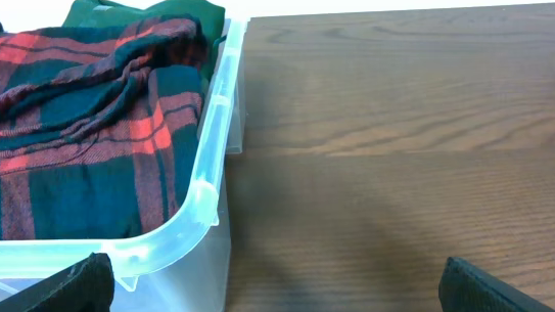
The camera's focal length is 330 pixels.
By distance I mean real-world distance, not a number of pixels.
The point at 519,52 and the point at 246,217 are 438 millimeters apart.
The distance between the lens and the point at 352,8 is 565 millimeters.
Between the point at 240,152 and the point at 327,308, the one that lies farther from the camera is the point at 240,152.
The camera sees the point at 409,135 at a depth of 341 millimeters.
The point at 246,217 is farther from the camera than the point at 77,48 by 61 millimeters.
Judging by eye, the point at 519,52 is 449 millimeters from the camera.
